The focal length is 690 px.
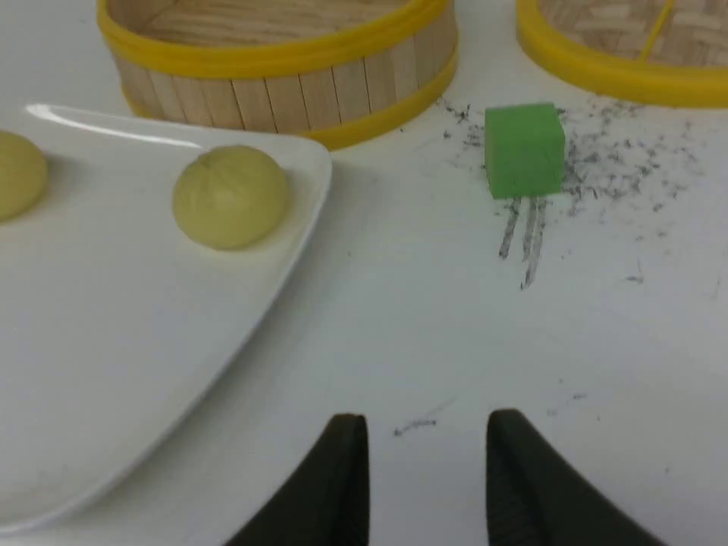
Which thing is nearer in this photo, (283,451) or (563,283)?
(283,451)

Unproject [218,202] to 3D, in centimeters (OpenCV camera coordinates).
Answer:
(-6.6, -3.2, 31.8)

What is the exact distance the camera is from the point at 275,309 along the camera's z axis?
31.0cm

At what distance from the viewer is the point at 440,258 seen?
1.057 feet

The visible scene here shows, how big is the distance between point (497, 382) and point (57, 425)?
172 millimetres

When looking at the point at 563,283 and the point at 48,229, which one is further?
the point at 48,229

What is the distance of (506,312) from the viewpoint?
29.1 cm

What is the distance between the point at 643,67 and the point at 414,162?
0.470 feet

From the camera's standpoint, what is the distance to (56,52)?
0.537m

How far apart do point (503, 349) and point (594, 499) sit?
0.195 m

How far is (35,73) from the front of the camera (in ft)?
1.686

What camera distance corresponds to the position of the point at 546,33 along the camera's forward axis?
1.422 feet

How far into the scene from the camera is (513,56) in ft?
1.494

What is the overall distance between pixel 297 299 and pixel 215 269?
0.045 m

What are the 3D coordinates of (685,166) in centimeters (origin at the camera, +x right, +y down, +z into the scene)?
(16.5, -5.5, 34.9)

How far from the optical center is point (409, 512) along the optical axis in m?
0.230

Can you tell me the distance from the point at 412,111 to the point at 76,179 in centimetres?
19.6

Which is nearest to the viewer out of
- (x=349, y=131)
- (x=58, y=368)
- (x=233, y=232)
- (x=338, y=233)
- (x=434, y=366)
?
(x=434, y=366)

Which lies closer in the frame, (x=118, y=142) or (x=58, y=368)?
(x=58, y=368)

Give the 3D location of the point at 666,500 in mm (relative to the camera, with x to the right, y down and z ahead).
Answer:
(99, 75, 221)

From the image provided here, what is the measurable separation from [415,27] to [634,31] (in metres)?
0.136

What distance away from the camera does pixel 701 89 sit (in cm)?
37.6

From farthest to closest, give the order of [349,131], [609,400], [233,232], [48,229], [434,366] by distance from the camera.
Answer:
[349,131], [48,229], [233,232], [434,366], [609,400]
